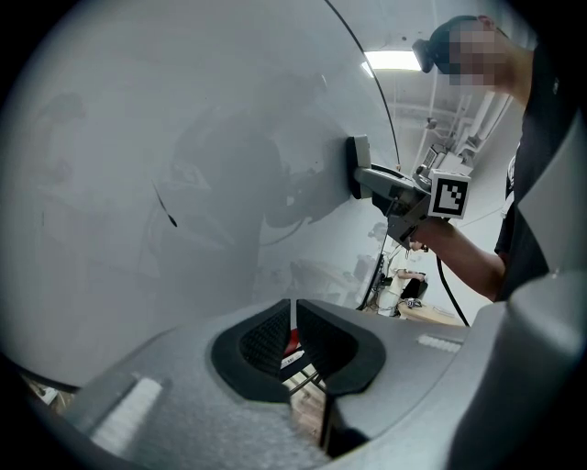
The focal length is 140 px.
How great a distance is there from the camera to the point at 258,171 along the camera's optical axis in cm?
13.6

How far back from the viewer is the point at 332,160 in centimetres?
21.4

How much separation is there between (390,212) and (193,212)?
0.988 ft

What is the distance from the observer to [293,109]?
14.2cm

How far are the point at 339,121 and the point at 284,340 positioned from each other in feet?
1.06

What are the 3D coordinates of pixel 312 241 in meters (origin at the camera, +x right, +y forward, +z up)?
(0.030, 0.225, -0.013)

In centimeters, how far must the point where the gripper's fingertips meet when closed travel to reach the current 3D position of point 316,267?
14.9

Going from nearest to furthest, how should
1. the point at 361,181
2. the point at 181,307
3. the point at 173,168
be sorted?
1. the point at 173,168
2. the point at 181,307
3. the point at 361,181

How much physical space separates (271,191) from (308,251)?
115 mm

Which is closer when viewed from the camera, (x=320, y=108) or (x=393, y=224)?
(x=320, y=108)

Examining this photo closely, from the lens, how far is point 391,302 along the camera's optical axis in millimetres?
1463

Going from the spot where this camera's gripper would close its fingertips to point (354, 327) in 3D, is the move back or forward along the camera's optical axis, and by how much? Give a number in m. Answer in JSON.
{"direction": "back", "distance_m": 0.052}

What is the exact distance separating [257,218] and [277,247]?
0.157ft

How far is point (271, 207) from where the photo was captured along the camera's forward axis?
0.16 metres

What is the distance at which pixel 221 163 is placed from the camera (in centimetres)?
11.0

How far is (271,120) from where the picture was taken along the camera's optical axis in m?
0.13

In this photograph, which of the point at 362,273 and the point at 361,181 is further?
the point at 362,273

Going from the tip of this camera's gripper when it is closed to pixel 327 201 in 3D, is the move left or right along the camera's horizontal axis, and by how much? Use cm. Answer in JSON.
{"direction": "right", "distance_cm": 5.0}

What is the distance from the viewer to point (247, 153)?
0.12m

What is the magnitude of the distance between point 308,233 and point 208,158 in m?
0.16

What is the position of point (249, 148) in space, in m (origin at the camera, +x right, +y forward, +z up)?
(-0.045, 0.124, 0.087)

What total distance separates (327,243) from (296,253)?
3.34 inches

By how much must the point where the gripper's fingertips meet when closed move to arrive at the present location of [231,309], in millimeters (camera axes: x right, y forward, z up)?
(-84, 39, -40)

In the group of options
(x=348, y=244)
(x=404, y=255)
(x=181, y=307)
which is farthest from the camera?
(x=404, y=255)

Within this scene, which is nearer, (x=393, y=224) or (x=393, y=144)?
(x=393, y=224)

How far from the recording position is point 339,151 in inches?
8.85

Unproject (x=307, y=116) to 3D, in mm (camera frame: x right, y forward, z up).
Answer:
(19, 160, 166)
